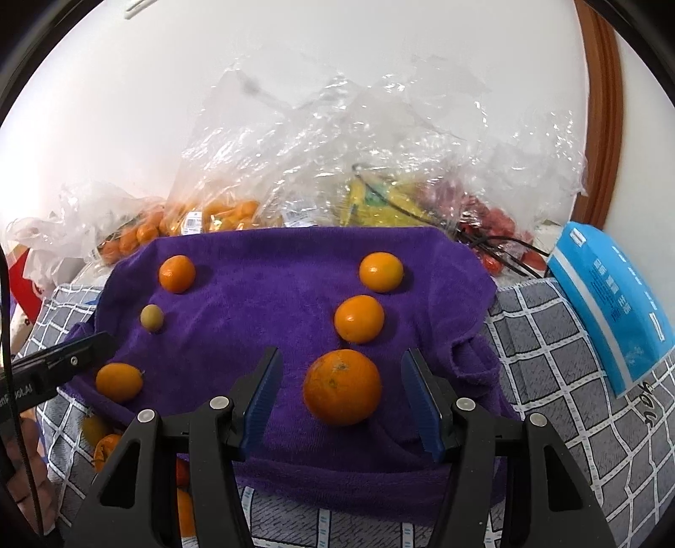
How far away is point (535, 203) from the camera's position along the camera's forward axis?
0.275m

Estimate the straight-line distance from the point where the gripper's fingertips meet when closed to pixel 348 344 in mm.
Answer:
46

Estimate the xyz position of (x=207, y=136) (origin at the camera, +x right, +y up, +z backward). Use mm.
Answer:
(-174, 194, -262)

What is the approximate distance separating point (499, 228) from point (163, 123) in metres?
0.511

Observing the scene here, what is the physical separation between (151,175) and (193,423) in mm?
485

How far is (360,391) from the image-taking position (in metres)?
0.119

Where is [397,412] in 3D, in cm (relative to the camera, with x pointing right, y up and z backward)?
(3.2, -7.2, -13.5)

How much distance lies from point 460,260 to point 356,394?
13.8cm

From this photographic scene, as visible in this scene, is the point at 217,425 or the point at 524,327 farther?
the point at 524,327

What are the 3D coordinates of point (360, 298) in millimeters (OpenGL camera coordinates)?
(12, -8, -172)

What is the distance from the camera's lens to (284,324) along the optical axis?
19.4cm

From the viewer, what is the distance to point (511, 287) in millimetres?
197

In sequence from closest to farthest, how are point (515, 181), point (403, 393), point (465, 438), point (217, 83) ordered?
point (465, 438) → point (403, 393) → point (217, 83) → point (515, 181)

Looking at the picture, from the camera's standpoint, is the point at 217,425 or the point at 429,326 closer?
the point at 217,425

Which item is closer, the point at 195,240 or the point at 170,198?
the point at 195,240

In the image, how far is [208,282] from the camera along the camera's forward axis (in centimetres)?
24.0

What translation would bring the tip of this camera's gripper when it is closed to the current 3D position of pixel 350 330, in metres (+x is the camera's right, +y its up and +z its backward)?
(0.004, 0.009, -0.035)

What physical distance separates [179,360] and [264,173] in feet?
0.783

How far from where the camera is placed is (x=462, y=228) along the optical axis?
23.9cm

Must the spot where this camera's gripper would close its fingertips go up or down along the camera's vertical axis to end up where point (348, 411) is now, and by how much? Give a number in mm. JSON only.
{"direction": "down", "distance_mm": 24}

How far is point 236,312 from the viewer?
0.206 m

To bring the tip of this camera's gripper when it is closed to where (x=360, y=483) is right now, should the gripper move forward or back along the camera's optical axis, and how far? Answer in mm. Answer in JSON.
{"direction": "back", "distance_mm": 45}

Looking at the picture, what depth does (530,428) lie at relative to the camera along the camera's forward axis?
55mm

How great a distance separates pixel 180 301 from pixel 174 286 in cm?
1.6

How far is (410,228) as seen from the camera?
0.225m

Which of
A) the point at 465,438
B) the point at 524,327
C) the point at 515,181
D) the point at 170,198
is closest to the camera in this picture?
the point at 465,438

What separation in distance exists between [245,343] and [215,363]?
2.8cm
